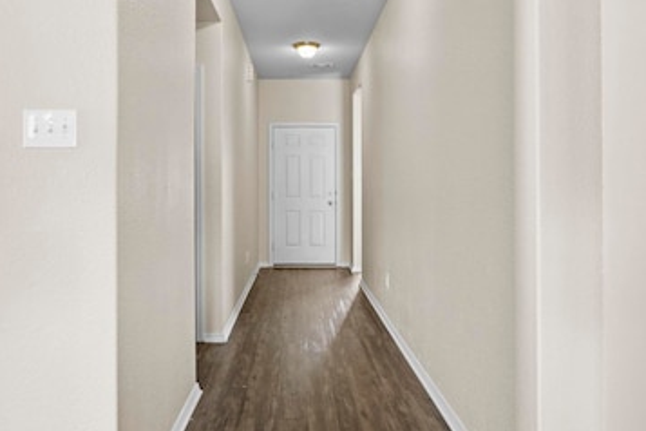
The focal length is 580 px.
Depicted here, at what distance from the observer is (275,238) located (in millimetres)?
7963

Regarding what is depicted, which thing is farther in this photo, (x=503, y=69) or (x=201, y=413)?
(x=201, y=413)

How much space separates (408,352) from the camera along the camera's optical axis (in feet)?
12.7

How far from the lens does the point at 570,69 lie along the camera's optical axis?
71.0 inches

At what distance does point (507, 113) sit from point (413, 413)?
165cm

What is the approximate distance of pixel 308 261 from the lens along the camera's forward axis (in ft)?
26.3

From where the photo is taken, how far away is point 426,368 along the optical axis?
11.0 feet

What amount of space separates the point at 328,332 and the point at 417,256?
1.29 metres

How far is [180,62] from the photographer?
2.64 m

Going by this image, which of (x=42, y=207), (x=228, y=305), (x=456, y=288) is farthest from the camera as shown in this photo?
(x=228, y=305)

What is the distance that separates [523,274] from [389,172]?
275 centimetres

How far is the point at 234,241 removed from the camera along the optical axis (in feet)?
16.0

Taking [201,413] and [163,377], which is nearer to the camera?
[163,377]

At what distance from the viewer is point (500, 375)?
216 cm

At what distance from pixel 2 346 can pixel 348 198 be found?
249 inches

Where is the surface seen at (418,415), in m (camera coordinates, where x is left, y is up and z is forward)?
(-0.47, -0.98, 2.96)

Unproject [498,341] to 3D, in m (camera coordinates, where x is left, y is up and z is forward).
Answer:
(-0.64, -0.45, 2.18)

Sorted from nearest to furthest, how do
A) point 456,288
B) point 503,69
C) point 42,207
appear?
point 42,207
point 503,69
point 456,288

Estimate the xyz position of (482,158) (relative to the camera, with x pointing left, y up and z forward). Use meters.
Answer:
(-0.64, 0.23, 2.35)

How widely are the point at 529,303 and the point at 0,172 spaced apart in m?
1.68

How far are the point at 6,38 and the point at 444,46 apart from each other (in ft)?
6.64

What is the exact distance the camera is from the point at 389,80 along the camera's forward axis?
459cm
